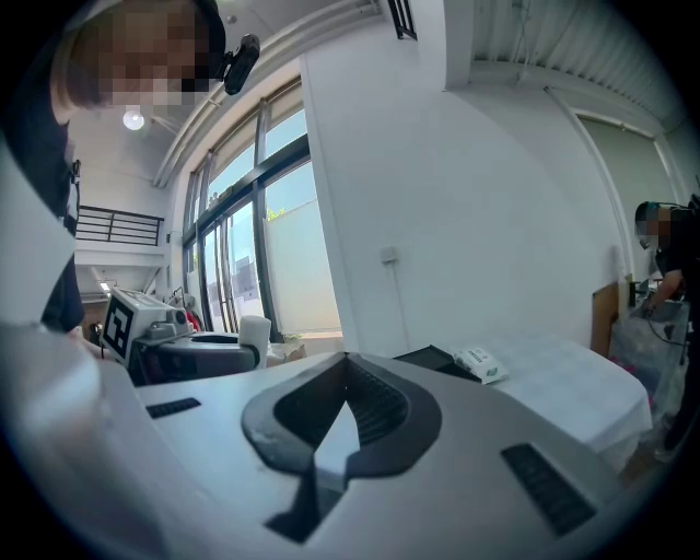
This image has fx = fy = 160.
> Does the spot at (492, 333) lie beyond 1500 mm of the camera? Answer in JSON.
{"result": false}
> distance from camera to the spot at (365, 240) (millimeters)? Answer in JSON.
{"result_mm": 961}
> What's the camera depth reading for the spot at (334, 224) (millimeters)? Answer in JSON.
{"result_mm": 1014}
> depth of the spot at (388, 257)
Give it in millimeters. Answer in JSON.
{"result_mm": 913}
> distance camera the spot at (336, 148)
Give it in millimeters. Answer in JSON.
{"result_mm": 1024}
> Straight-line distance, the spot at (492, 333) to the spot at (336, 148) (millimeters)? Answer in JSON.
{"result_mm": 1551}
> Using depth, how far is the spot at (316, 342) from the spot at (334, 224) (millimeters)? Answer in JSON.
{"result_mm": 1091}
